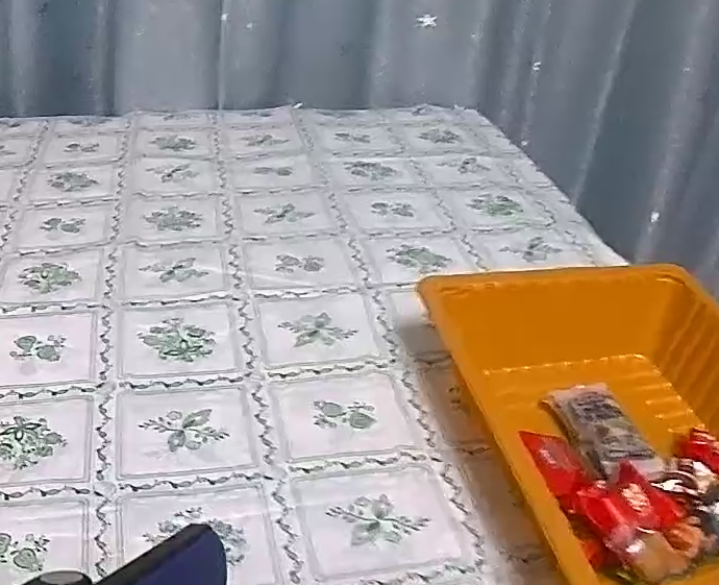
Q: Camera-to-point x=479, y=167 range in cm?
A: 81.5 cm
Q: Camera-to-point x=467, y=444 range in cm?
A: 47.4 cm
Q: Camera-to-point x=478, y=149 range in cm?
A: 86.3 cm
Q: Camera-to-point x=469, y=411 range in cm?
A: 50.0 cm
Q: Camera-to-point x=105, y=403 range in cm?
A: 47.8 cm
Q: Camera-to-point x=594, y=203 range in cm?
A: 118.6 cm
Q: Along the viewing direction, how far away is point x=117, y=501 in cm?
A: 41.3 cm
